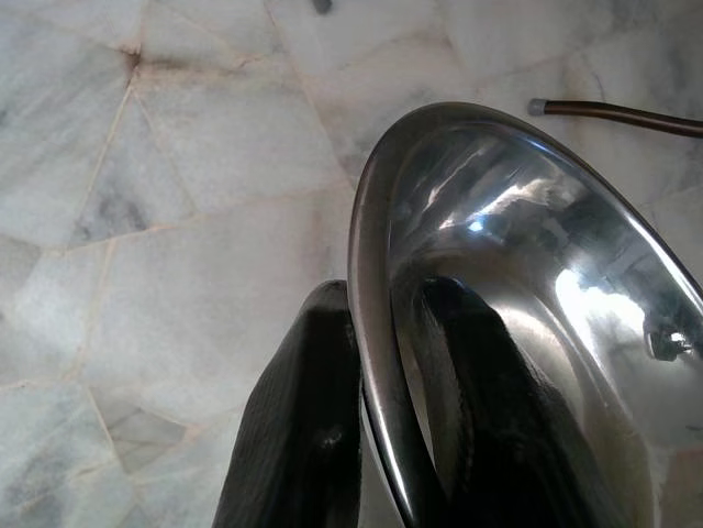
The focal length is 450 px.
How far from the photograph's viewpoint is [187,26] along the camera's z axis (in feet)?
2.354

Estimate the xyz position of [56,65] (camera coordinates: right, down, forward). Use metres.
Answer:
(-0.463, -0.310, 0.692)

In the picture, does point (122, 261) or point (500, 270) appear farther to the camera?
point (122, 261)

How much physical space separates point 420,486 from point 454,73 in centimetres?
82.7

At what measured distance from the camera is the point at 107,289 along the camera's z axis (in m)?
0.663

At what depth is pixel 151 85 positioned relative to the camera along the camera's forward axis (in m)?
0.701

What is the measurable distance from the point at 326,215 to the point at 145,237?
275 mm

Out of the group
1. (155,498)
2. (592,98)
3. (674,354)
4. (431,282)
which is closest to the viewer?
(431,282)

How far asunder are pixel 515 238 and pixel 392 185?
3.65 inches

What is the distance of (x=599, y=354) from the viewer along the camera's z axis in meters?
0.177

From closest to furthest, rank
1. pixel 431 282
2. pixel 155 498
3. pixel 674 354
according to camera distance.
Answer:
pixel 431 282, pixel 674 354, pixel 155 498

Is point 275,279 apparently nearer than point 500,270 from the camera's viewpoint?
No

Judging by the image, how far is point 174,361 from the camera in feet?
2.167

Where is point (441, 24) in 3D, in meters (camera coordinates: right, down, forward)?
(0.150, -0.428, 0.794)

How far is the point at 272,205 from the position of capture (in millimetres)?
699

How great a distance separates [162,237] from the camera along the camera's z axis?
26.69 inches

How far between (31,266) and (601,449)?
75.4 centimetres

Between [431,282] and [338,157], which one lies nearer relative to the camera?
[431,282]

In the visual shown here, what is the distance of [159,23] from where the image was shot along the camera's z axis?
2.341ft

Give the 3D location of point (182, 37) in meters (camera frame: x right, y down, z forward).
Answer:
(-0.277, -0.365, 0.715)

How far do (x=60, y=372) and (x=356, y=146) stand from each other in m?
0.554

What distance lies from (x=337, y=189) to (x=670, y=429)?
598mm

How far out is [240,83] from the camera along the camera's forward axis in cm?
71.6
